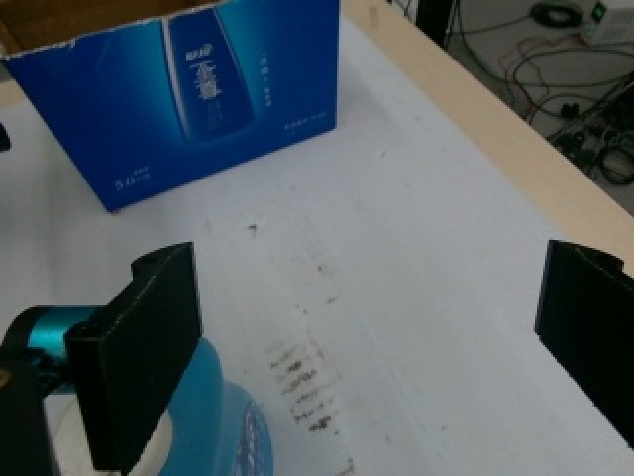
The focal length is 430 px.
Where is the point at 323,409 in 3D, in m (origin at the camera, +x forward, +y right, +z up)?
(0.306, 0.005, -0.122)

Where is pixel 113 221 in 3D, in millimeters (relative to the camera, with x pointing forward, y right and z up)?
(408, -192, 16)

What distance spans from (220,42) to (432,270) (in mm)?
251

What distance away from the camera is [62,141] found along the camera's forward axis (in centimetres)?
33.7

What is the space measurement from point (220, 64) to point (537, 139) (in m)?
0.346

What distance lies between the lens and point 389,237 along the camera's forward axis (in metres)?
0.387

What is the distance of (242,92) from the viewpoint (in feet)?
1.234

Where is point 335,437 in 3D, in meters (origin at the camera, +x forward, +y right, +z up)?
(0.295, 0.013, -0.137)

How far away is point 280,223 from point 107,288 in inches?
6.22

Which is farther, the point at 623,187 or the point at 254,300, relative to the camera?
the point at 623,187

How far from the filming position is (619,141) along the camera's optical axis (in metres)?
1.368

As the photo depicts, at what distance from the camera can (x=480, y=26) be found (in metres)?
1.836

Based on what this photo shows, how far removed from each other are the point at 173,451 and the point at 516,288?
30.0 centimetres

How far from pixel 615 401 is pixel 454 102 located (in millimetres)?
480

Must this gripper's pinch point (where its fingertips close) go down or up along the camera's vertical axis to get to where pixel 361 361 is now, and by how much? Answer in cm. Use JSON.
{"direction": "down", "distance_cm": 8.7}

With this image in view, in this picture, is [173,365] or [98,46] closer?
[173,365]

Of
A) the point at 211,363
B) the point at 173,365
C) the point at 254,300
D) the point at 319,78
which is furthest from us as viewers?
the point at 319,78

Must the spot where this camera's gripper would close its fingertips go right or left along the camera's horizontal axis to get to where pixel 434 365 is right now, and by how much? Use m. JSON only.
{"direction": "right", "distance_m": 0.078}

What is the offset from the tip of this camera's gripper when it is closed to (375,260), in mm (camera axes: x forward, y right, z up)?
(261, 40, -13)

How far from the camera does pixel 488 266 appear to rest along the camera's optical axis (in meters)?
0.366

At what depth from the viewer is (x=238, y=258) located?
0.379 meters

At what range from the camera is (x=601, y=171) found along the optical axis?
1310 mm

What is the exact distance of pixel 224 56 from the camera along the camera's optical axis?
343 mm

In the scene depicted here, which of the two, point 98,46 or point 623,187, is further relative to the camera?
point 623,187

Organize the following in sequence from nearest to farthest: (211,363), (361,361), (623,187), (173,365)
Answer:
(173,365), (211,363), (361,361), (623,187)

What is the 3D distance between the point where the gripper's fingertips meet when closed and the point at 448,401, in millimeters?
238

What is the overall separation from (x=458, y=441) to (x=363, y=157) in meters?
0.272
